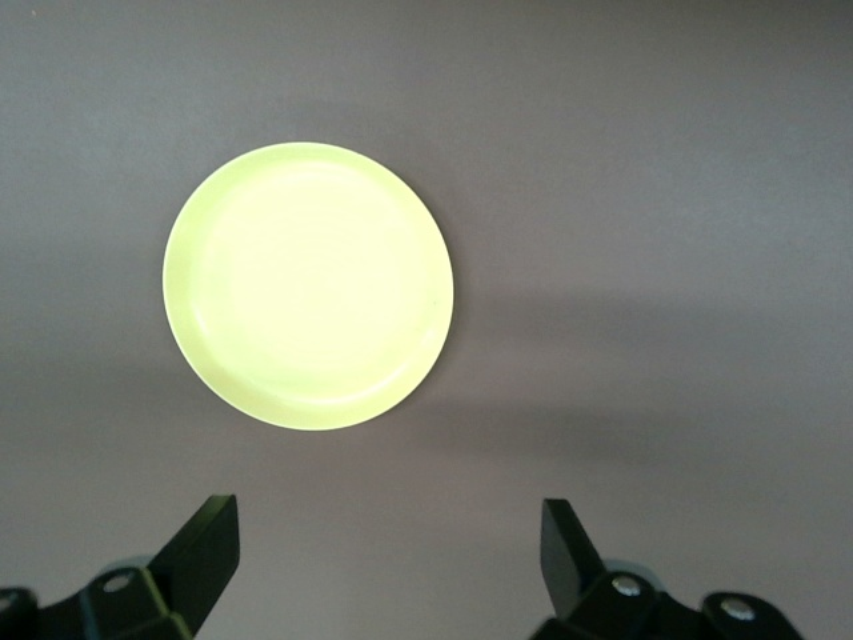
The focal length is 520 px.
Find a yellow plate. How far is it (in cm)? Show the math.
Pixel: (309, 279)
Endpoints: (163, 286), (452, 286)
Size in pixels = 452 - 163 = 289 px
Physical size ≈ 18.7 cm
Distance = focal length * physical size / size in pixels = 520 * 18.7 / 289 = 33.6 cm
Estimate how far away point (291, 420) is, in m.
0.352
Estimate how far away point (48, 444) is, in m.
0.365
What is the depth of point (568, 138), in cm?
33.2
